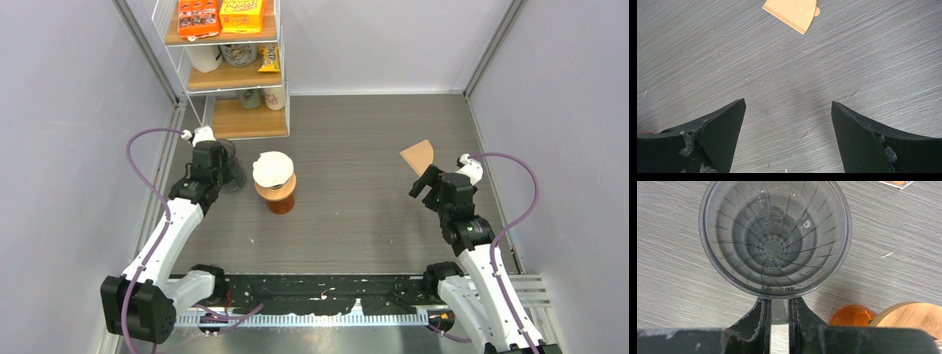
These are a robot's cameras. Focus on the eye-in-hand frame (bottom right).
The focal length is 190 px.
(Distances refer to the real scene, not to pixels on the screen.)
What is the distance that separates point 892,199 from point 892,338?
379 mm

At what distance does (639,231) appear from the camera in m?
0.281

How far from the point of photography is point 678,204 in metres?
0.293

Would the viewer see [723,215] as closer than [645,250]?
Yes

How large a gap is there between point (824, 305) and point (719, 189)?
24.0 cm

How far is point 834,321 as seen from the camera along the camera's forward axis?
0.306m

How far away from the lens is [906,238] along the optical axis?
1.124 ft

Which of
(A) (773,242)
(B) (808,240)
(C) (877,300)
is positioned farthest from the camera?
(C) (877,300)

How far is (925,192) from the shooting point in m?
0.356

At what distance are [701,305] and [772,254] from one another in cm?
17.4

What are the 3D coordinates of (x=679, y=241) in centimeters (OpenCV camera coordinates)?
(-17.2, -4.0, 28.8)

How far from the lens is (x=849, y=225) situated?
133 millimetres

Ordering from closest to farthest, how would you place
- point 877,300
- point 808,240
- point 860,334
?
1. point 860,334
2. point 808,240
3. point 877,300

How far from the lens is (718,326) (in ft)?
0.938

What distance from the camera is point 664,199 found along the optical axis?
0.290m

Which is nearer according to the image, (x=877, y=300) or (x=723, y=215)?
(x=723, y=215)

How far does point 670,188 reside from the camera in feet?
0.961

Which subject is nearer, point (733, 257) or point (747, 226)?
point (733, 257)

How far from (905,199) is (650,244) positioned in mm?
441

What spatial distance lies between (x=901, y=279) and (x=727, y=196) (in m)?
0.322

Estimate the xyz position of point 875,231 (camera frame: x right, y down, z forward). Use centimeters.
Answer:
(15.2, -6.4, 33.5)

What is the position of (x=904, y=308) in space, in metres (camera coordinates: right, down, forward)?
(0.108, 0.039, 0.177)

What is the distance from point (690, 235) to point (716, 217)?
0.613 ft
